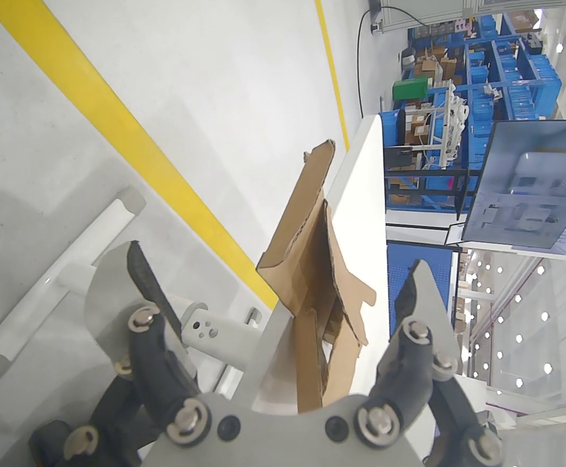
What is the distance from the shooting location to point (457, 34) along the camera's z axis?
14.746 ft

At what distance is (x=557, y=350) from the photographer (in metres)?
3.718

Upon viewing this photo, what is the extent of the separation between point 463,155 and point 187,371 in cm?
346.4

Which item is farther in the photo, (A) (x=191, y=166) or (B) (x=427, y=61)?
(B) (x=427, y=61)

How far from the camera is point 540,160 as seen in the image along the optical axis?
1.743m

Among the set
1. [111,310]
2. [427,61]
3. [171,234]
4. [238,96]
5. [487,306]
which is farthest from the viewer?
[487,306]

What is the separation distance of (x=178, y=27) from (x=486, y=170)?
2286mm

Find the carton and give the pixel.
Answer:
(307,262)

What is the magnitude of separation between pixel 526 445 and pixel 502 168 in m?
5.328

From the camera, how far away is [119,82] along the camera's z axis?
0.617 m

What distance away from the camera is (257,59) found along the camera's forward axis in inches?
41.43

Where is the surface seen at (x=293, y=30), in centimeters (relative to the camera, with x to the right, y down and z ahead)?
(5.1, -99.8, 126.4)

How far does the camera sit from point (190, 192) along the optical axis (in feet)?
2.730

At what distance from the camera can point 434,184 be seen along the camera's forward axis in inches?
110.53

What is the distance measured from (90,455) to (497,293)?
670.8 centimetres

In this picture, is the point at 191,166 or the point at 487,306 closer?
the point at 191,166

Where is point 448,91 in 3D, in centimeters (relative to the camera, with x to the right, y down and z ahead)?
(172.6, -148.3, 260.6)

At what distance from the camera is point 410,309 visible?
0.097 metres
